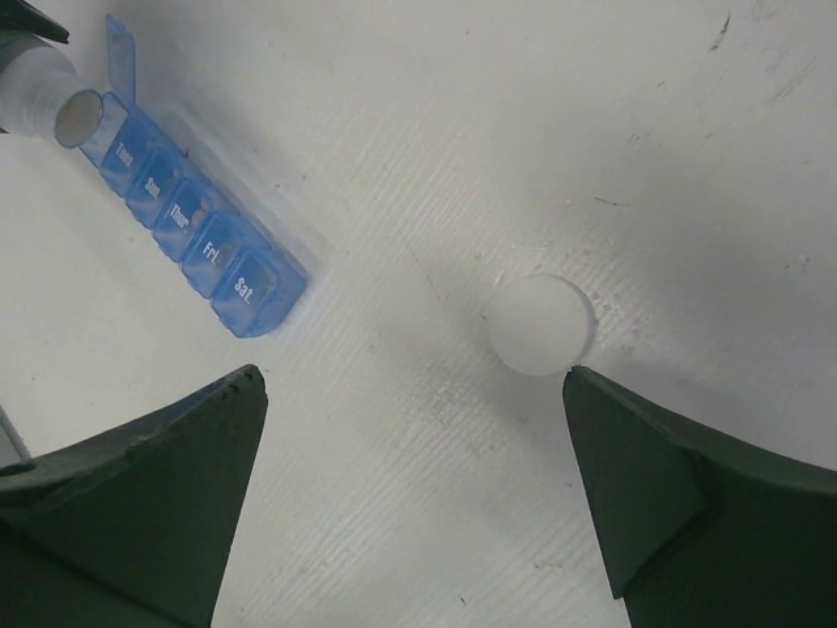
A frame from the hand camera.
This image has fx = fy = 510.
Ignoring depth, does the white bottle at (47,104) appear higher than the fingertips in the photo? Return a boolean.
True.

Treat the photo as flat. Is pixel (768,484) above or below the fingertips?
Pixel (768,484) appears below the fingertips in the photo.

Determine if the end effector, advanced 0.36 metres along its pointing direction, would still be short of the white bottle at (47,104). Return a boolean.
false

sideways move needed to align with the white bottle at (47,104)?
The side offset from the fingertips to the white bottle at (47,104) works out to 7.4 inches to the left.

